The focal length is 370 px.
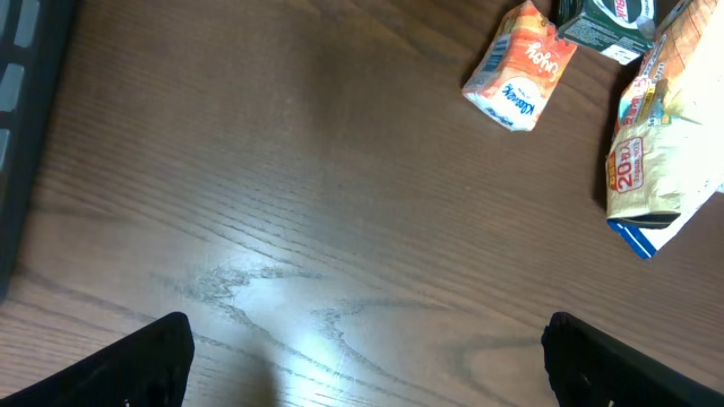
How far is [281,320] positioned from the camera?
0.947 ft

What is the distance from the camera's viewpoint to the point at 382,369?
12.05 inches

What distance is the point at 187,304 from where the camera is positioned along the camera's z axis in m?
0.278

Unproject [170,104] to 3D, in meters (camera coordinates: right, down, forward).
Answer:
(-0.136, -0.070, 0.254)

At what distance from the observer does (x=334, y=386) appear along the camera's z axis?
303mm

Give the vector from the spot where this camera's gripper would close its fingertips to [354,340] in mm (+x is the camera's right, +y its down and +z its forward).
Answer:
(-7, 78, 204)

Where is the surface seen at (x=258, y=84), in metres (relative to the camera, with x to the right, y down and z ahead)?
(-0.075, -0.085, 0.259)

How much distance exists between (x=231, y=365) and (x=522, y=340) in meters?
0.244

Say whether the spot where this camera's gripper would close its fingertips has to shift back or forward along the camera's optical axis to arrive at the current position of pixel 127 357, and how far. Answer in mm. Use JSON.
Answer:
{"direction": "back", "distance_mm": 25}

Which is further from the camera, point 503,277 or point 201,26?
point 503,277

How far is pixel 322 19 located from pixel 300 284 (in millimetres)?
195

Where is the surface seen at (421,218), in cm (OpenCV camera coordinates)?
(4.4, 1.1, 28.9)

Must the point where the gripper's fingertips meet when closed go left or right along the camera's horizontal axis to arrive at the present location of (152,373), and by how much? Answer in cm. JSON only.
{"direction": "left", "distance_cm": 4.5}

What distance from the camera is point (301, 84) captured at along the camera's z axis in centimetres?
26.3

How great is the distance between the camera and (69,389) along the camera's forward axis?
0.192ft

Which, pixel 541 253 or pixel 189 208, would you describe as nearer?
pixel 189 208

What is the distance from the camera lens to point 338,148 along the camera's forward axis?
273 mm

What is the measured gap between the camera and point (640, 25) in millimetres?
240

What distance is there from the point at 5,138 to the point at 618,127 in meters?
0.410

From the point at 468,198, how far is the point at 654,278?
0.191 meters

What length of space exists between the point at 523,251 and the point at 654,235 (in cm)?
10.3

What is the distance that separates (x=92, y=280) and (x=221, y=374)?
4.70 inches

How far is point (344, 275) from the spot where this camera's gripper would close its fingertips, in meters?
0.196

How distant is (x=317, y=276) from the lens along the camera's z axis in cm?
28.6
